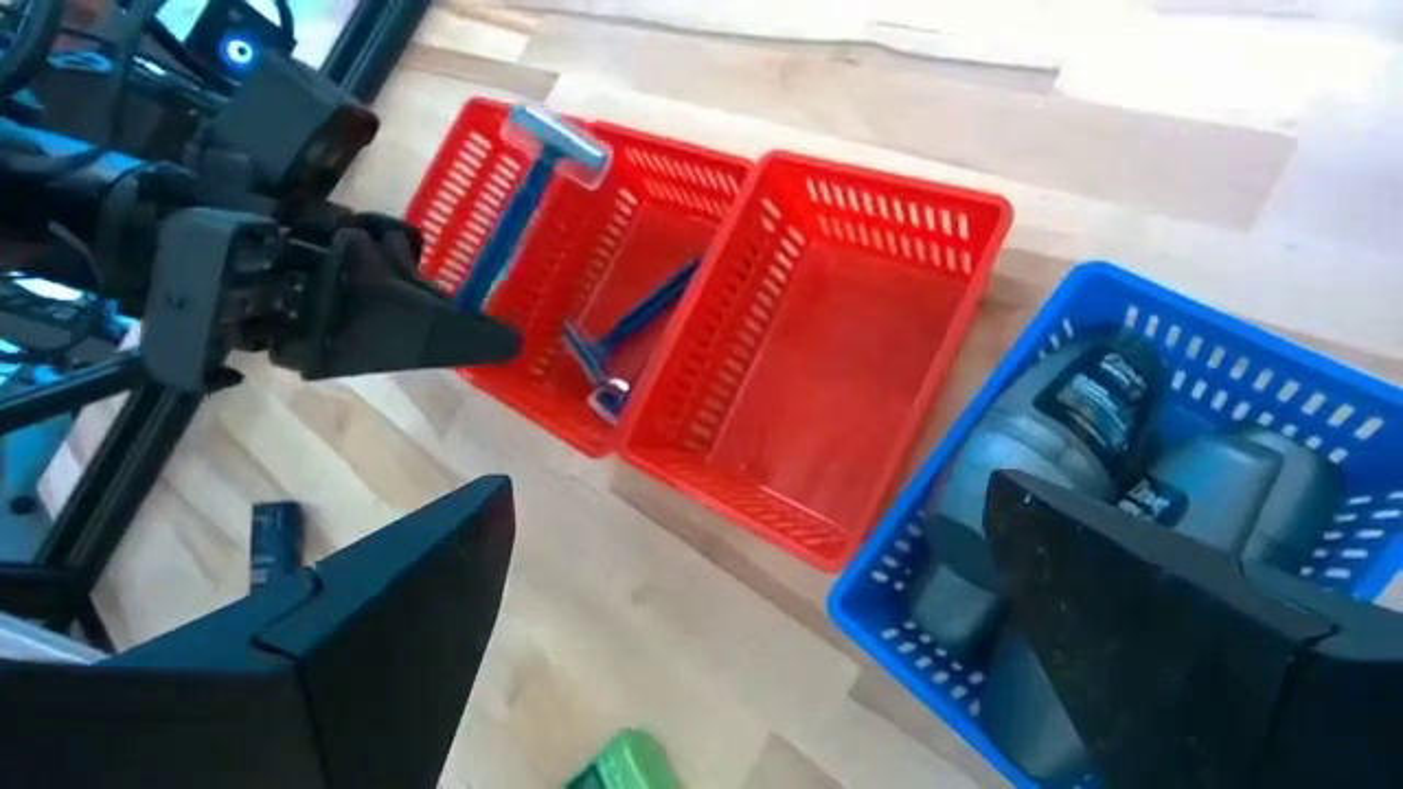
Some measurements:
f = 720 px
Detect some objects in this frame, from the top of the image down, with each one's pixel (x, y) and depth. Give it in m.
1. red basket: [586, 257]; 0.410 m
2. blue basket: [1226, 371]; 0.231 m
3. red basket: [792, 386]; 0.342 m
4. gray deodorant bottle: [1079, 417]; 0.215 m
5. gray deodorant bottle: [1250, 494]; 0.185 m

